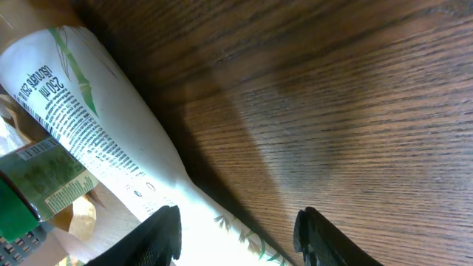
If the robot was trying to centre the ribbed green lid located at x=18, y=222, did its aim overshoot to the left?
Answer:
no
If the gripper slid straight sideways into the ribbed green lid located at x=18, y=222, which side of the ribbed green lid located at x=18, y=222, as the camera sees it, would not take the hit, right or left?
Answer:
left
